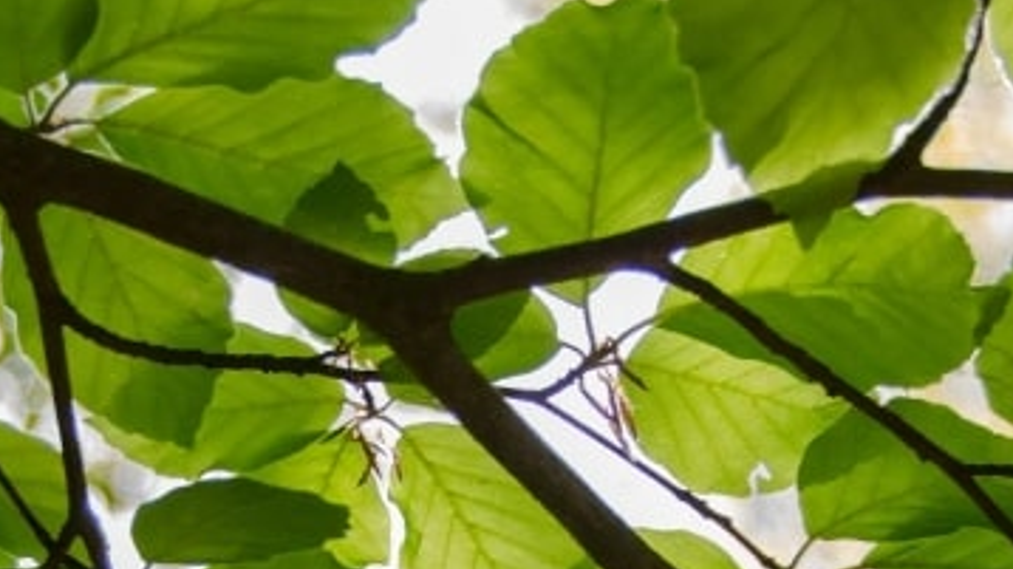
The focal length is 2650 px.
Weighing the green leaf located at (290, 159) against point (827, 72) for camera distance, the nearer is point (827, 72).
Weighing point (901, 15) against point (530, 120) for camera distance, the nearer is point (901, 15).
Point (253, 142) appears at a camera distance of 21.2 inches.
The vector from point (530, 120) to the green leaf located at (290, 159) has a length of 2.1 inches.
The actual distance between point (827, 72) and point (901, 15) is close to 0.5 inches.
